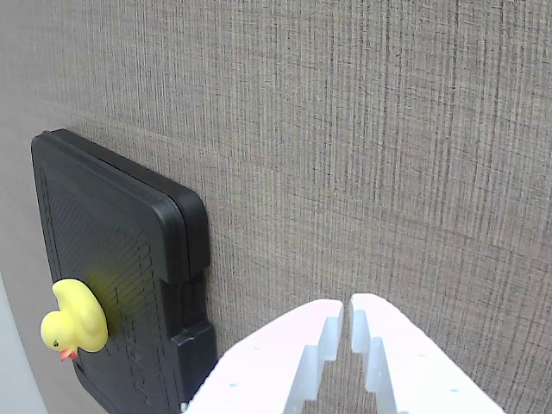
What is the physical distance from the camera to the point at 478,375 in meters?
0.118

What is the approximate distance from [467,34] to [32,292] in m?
0.333

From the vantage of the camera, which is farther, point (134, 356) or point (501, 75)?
point (134, 356)

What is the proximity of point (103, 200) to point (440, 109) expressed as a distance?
12.4 centimetres

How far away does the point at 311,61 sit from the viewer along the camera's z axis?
119 millimetres

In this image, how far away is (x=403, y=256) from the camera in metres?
0.121

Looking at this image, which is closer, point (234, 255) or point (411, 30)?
point (411, 30)

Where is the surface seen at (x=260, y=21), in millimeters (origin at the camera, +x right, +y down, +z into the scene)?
(-14, -51, 123)

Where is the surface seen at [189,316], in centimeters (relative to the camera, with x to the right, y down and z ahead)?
(-4.4, 4.1, 16.4)

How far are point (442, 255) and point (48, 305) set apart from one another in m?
0.275

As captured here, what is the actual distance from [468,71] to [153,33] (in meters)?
0.108

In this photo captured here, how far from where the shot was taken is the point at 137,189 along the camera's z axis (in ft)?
0.499

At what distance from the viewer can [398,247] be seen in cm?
12.1

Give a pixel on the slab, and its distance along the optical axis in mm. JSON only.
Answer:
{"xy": [113, 250], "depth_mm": 166}

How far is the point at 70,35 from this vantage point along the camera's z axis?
18.0 cm

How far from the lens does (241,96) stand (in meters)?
0.135

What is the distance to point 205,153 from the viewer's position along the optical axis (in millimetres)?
149
